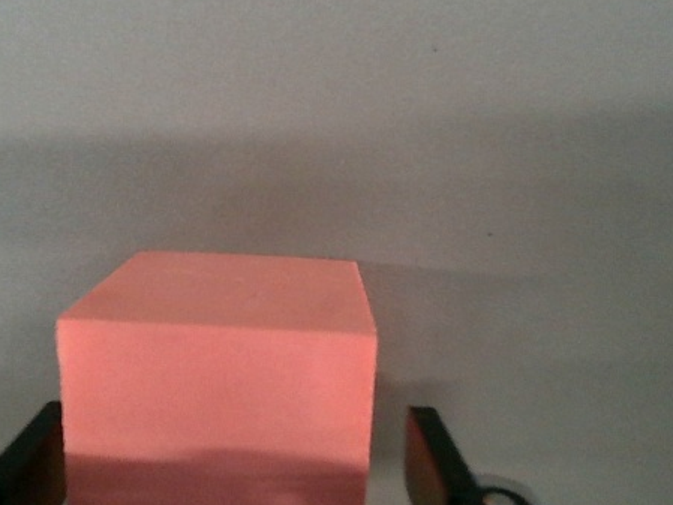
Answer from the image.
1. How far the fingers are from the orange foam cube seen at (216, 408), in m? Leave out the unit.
0.058
